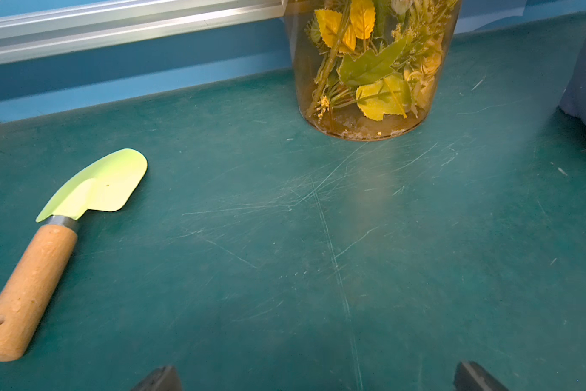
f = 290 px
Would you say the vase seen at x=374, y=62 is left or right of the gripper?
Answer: Right
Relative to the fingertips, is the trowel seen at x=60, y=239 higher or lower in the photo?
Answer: Higher
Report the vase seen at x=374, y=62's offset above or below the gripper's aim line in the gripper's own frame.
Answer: Up by 73 mm
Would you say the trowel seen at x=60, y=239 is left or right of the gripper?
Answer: Left
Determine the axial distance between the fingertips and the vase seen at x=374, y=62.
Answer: 170 mm
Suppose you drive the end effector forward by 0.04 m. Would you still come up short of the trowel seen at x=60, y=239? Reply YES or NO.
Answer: YES
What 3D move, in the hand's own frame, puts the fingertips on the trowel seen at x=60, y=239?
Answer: Left by 174 mm, then down by 24 mm, then forward by 96 mm
